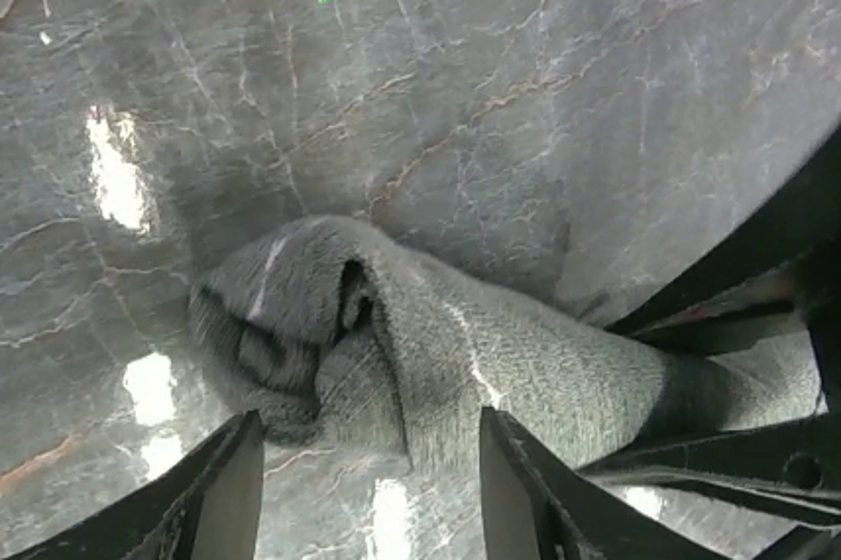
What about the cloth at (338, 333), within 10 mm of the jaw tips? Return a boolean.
false
